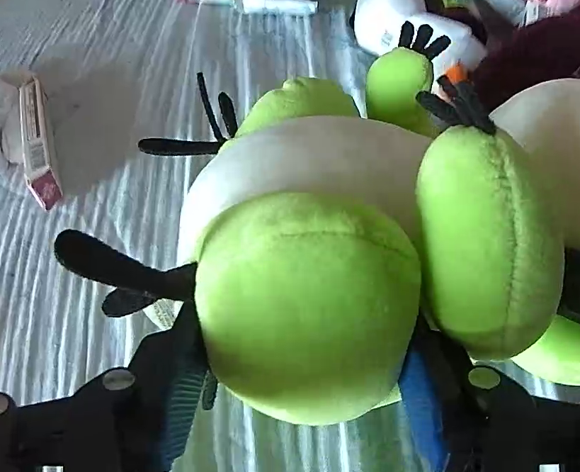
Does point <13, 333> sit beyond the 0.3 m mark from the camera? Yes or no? no
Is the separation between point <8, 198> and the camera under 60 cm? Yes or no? yes
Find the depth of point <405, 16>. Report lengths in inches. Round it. around 11 in
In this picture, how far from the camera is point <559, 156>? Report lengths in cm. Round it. around 11 cm
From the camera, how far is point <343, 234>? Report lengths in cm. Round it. around 9 cm
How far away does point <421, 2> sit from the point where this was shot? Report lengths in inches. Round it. around 11 in
